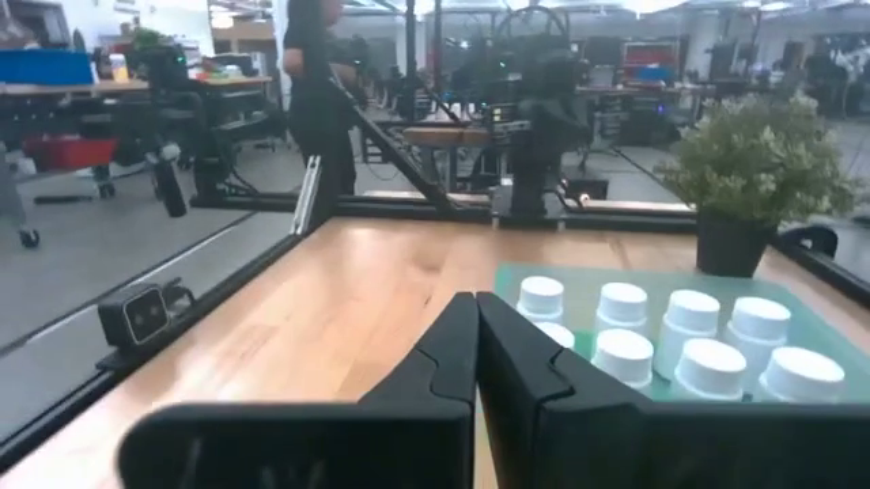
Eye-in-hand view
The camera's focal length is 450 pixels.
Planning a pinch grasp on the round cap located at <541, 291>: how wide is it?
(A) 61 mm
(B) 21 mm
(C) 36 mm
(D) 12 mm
C
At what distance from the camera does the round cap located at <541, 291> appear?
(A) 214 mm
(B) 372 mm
B
